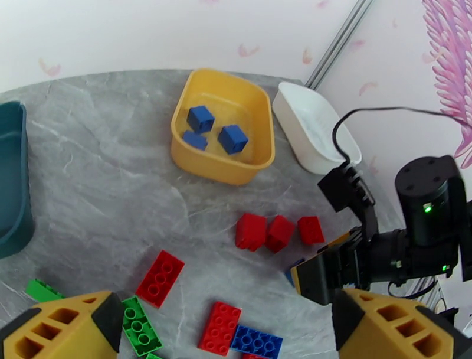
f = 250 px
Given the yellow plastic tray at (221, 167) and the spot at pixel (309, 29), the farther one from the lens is the spot at pixel (309, 29).
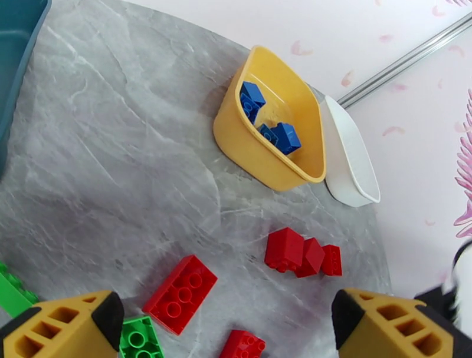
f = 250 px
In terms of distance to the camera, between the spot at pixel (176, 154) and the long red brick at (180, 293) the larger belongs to the spot at pixel (176, 154).
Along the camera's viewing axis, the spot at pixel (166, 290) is 0.173 metres out.
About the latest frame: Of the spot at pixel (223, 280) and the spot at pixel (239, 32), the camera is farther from the spot at pixel (239, 32).
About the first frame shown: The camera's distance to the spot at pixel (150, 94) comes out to 0.458 metres.
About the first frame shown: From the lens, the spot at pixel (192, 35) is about 0.480 metres away.
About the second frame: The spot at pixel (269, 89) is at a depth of 0.443 metres.
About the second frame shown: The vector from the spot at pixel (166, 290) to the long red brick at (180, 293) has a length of 0.016 metres.
